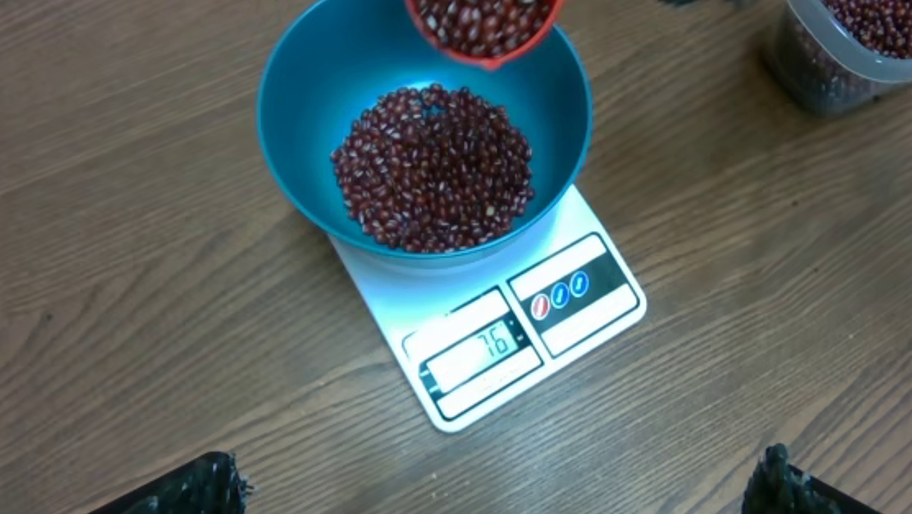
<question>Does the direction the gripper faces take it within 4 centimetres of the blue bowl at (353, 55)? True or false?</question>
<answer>False</answer>
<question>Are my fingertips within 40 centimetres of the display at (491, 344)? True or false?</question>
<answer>True</answer>
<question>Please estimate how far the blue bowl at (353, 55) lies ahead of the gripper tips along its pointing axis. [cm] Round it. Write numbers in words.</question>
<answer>Twenty-seven centimetres</answer>
